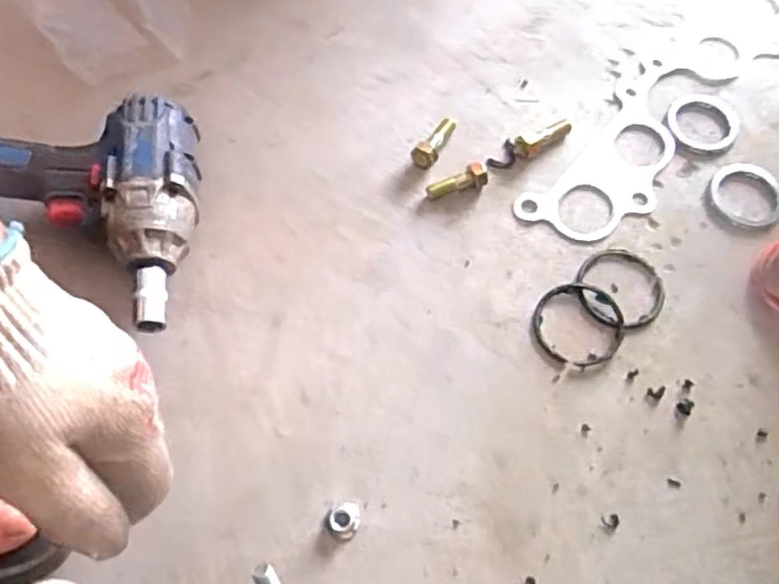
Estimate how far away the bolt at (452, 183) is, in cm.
51.3
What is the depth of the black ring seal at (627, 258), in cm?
48.1
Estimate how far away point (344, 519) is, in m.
0.411
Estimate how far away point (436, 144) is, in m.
0.523
